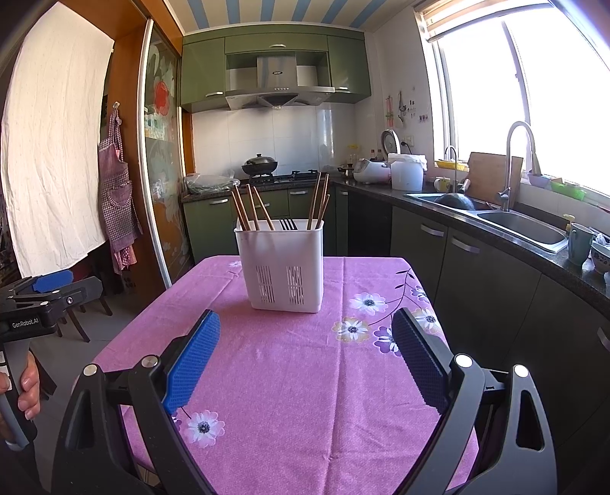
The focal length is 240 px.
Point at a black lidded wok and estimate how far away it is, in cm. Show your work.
Location: (260, 165)
Endpoints: (241, 167), (277, 164)
Span in the image = sqrt((277 - 241)^2 + (167 - 164)^2) = 36 px
True span ≈ 30.8 cm
Depth = focal length * true span / span in the image = 240 * 30.8 / 36 = 205.3 cm
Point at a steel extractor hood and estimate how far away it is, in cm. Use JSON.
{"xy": [277, 90], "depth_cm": 160.3}
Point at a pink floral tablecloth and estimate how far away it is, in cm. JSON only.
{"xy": [290, 373], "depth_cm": 28.7}
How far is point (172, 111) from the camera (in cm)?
146.3
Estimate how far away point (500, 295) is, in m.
0.490
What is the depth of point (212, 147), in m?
2.060
